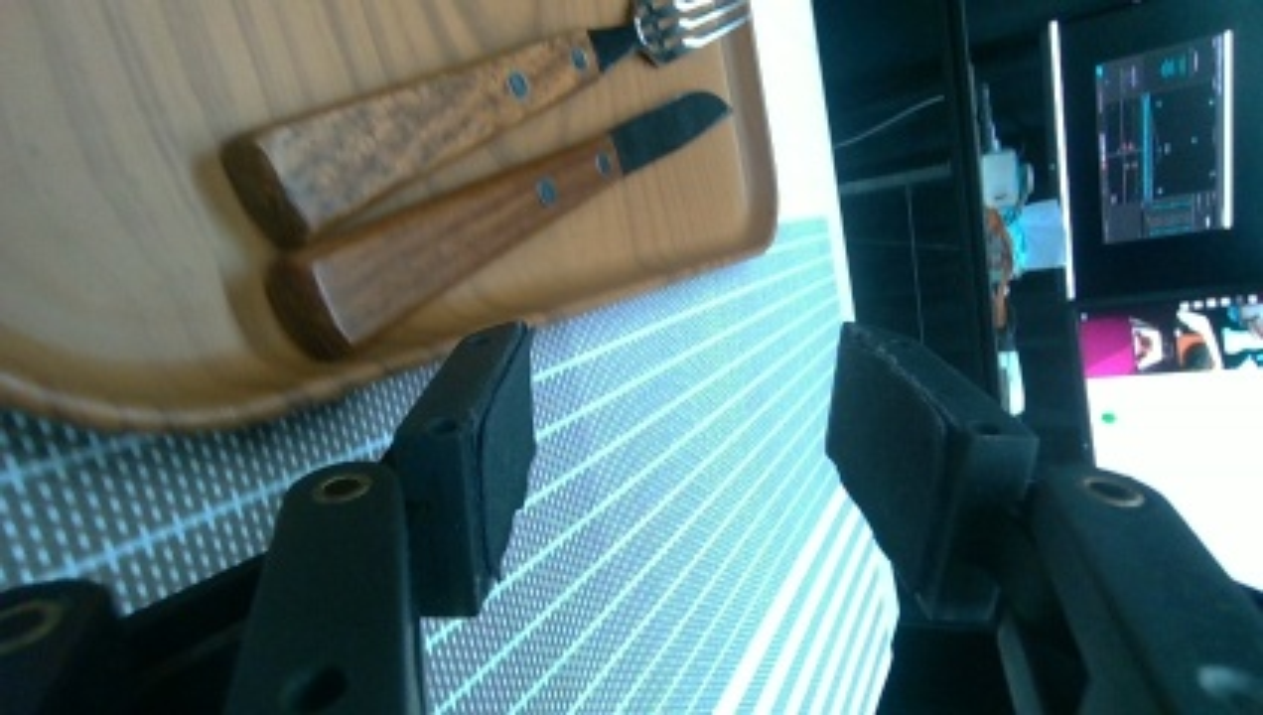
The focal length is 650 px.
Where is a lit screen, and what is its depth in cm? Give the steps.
Location: (1163, 135)
Opposite edges: (1164, 49), (1164, 236)
Apparent size = 236 - 49 = 187 px
Real size ~ 36.5 cm
Depth = focal length * real size / apparent size = 650 * 36.5 / 187 = 126.9 cm
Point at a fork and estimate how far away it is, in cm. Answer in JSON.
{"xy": [403, 126], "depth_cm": 10.8}
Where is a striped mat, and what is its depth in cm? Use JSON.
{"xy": [671, 597], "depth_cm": 19.5}
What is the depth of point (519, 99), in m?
0.134
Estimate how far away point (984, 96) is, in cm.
128.8
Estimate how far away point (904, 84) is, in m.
1.544
